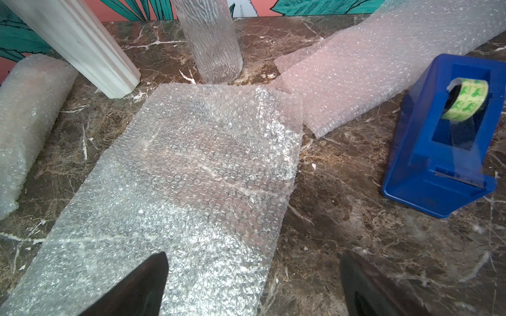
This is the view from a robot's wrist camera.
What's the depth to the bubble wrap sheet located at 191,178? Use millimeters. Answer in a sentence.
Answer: The photo places the bubble wrap sheet located at 191,178 at a depth of 253mm.
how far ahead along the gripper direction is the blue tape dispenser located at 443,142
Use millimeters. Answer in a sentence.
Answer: The along-axis distance from the fingertips to the blue tape dispenser located at 443,142 works out to 109mm.
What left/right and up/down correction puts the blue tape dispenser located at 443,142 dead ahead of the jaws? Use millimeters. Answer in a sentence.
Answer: The end effector points straight at the blue tape dispenser located at 443,142 after shifting 196mm to the right and 24mm up.
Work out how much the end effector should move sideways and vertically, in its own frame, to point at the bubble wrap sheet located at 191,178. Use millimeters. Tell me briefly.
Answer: Move 85mm to the left and 45mm down.
